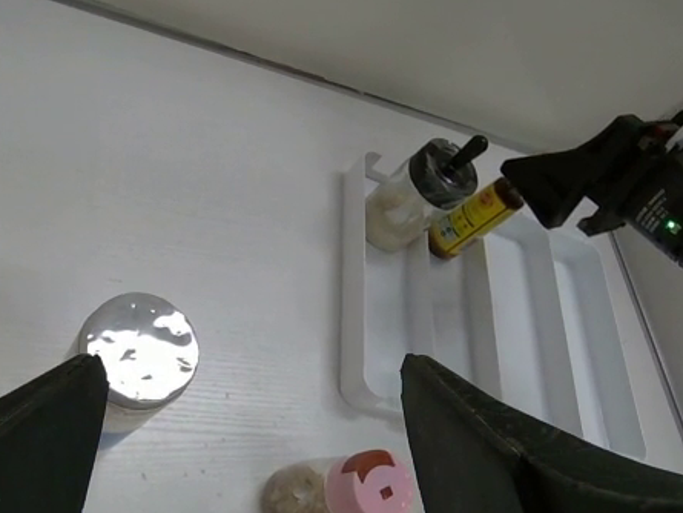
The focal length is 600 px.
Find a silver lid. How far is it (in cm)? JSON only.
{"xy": [137, 352], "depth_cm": 28.6}
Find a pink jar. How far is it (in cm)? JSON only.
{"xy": [367, 490], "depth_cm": 35.7}
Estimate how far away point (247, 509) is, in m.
0.43
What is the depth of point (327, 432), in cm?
49.2
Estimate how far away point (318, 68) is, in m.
0.68
